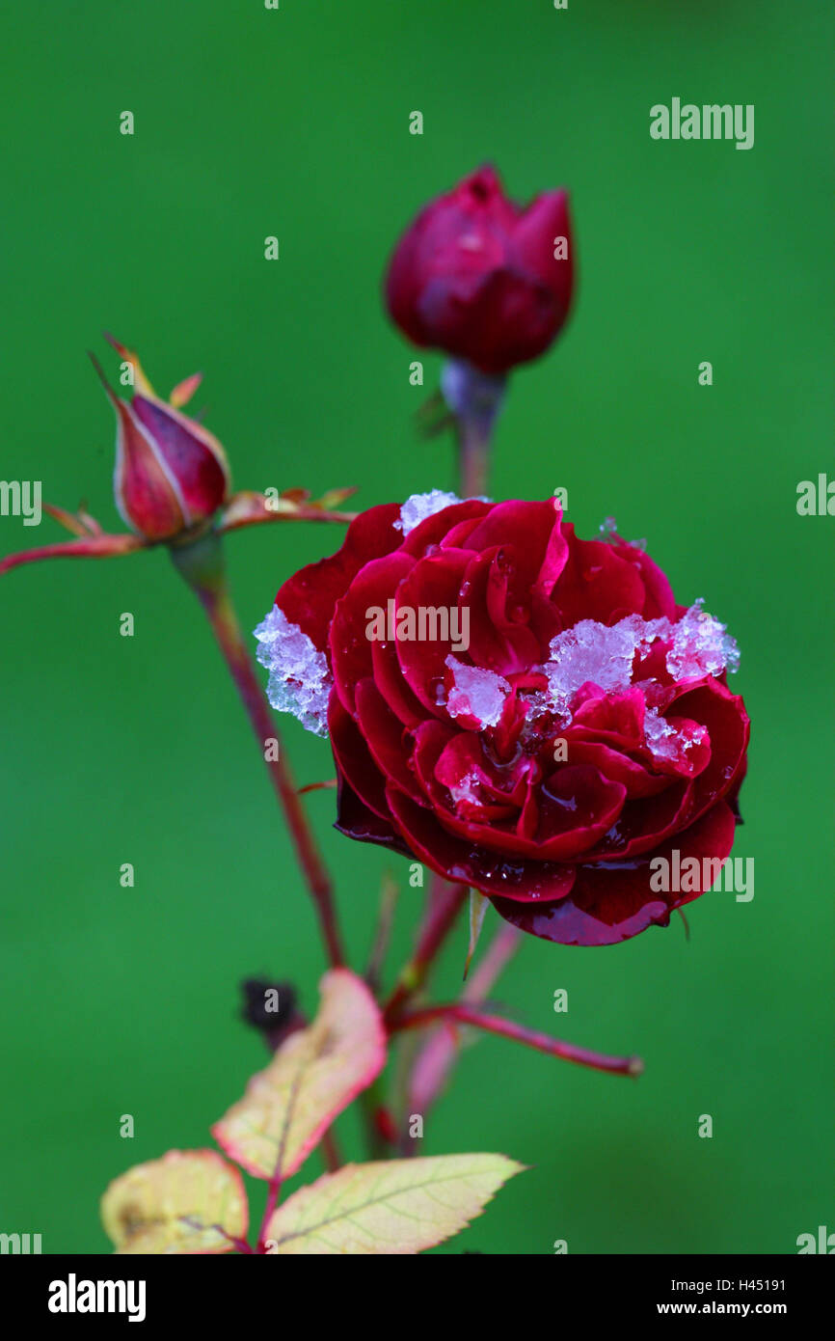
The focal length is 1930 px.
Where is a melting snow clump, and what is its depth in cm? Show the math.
Location: (294, 670)
Opposite edges: (270, 612), (322, 735)
Span in pixels = √((322 - 270)² + (735 - 612)²) = 134 px
Actual span ≈ 1.4 cm
Distance = focal length × actual span / span in pixels = 1930 × 1.4 / 134 = 20.2 cm
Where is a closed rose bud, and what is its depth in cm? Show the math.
Location: (483, 275)
Opposite edges: (413, 340), (566, 198)
Span in pixels = √((566 - 413)² + (340 - 198)²) = 209 px
Actual span ≈ 3.0 cm
Distance = focal length × actual span / span in pixels = 1930 × 3.0 / 209 = 27.7 cm
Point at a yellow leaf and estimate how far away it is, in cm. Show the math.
Location: (389, 1206)
Opposite edges: (265, 1235), (521, 1171)
Span in pixels = √((521 - 265)² + (1235 - 1171)²) = 264 px
Actual span ≈ 2.9 cm
Distance = focal length × actual span / span in pixels = 1930 × 2.9 / 264 = 21.2 cm
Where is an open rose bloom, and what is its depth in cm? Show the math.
Location: (518, 711)
Opposite edges: (309, 566), (727, 856)
Span in pixels = √((727 - 309)² + (856 - 566)²) = 509 px
Actual span ≈ 5.2 cm
Distance = focal length × actual span / span in pixels = 1930 × 5.2 / 509 = 19.7 cm
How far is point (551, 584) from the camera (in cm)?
19.9
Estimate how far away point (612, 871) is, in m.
0.197
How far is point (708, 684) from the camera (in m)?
0.197
